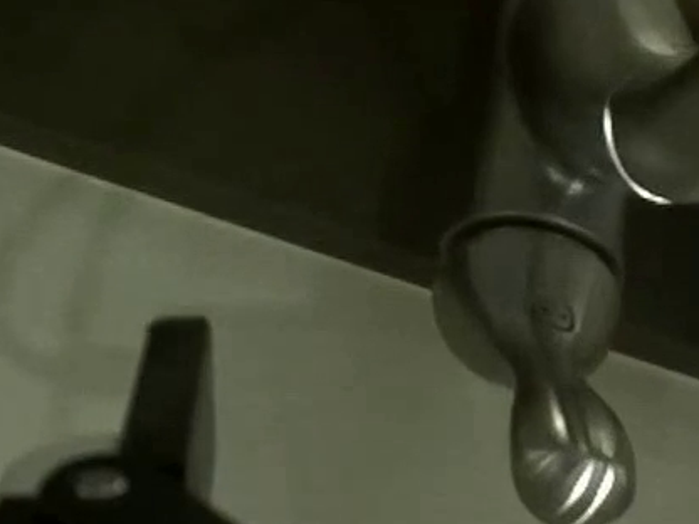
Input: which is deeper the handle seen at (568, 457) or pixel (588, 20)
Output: pixel (588, 20)
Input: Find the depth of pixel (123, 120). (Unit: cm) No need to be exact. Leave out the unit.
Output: 43
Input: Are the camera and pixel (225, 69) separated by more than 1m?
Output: Nope.
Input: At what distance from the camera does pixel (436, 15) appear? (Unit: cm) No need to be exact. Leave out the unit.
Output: 47
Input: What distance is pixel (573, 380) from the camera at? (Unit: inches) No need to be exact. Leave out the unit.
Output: 11
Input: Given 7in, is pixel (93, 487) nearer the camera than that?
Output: Yep.
